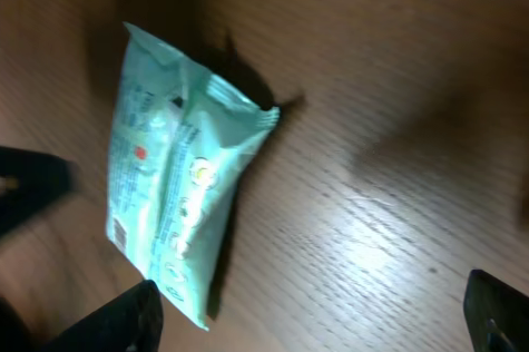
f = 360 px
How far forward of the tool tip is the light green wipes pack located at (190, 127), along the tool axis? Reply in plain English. Ignoring sideways offset, the light green wipes pack located at (190, 127) is ahead of the fingertips along the gripper's axis by 63 mm.
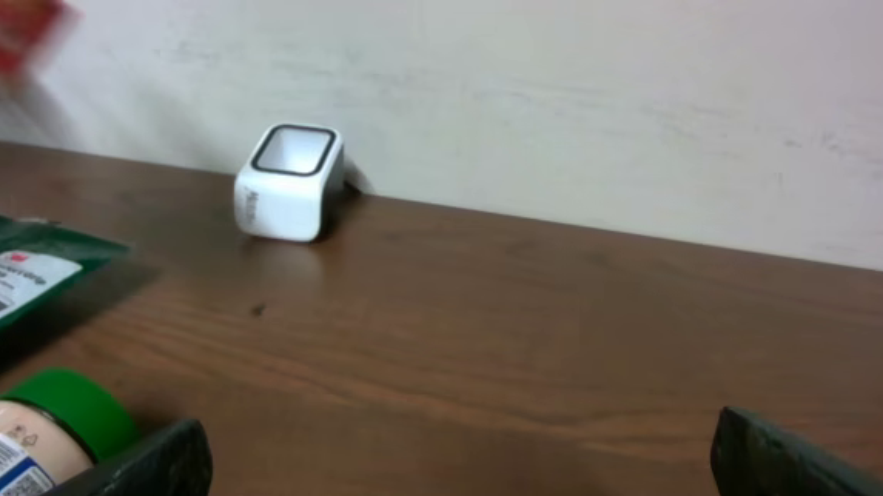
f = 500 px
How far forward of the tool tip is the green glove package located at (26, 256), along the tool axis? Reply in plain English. Ignoring sideways offset, the green glove package located at (26, 256) is ahead of the fingertips along the gripper's axis by 260 mm.
